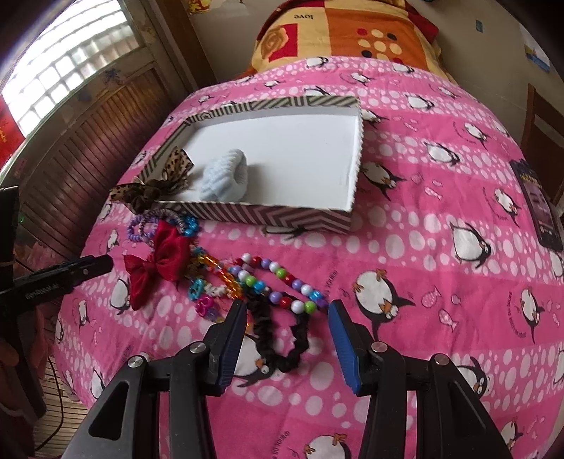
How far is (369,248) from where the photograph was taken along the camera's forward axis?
18.3 centimetres

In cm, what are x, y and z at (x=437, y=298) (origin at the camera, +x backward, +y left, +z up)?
(-14.6, -12.9, -4.0)

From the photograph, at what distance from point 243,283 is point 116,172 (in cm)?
60.3

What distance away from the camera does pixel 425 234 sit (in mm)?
176

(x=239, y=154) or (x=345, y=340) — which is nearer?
(x=345, y=340)

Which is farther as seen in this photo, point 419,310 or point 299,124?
point 299,124

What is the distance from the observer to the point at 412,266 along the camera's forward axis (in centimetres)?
16.6

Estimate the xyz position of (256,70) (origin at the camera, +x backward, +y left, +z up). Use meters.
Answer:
(-0.489, 0.084, 0.544)

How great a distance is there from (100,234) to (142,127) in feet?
1.435

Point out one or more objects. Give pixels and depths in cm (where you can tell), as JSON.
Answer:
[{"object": "pale blue scrunchie", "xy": [226, 180], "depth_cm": 20.5}, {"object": "phone", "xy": [536, 205]}, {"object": "red bow", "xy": [159, 265], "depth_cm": 20.6}, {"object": "striped box", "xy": [282, 217], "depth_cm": 19.5}, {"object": "black scrunchie", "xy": [282, 339], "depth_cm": 16.3}, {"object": "orange patterned pillow", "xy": [353, 39]}]

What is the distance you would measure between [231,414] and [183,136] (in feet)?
1.466

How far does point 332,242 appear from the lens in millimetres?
194

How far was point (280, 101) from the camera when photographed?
293 millimetres

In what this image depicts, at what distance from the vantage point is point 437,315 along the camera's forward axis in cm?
14.0

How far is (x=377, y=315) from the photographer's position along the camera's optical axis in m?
0.155

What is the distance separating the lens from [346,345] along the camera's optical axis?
0.273ft

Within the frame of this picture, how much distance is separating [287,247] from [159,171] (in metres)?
0.287

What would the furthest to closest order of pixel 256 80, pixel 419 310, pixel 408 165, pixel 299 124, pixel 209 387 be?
1. pixel 256 80
2. pixel 299 124
3. pixel 408 165
4. pixel 419 310
5. pixel 209 387
